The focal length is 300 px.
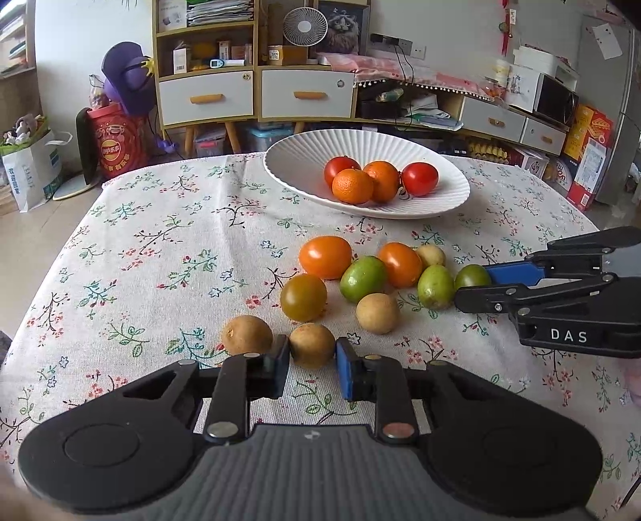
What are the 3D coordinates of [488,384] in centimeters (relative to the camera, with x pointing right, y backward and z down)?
(5.4, -7.6, 3.4)

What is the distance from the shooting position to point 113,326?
6.75 inches

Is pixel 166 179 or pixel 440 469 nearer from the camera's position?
pixel 440 469

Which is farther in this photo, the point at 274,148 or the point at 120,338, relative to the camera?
the point at 274,148

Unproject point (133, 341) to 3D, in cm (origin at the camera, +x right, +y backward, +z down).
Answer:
(-11.5, -16.5, 4.3)

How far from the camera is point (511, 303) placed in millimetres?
138

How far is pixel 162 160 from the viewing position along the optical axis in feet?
3.685

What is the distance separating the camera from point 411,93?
3.497 ft

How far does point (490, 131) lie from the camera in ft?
3.861

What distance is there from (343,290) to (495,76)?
181.8 centimetres

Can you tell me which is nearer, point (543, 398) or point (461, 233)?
point (543, 398)

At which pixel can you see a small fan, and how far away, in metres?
(303, 26), 0.877 metres

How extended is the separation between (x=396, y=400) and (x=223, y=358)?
11.9 centimetres

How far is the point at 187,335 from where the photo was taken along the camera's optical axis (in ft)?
0.566

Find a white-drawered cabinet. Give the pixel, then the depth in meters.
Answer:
(256, 94), 0.953 meters

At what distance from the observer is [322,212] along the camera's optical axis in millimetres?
282

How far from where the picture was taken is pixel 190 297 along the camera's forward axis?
19.7 cm

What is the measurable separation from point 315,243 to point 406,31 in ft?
4.914

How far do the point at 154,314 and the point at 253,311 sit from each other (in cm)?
7.0
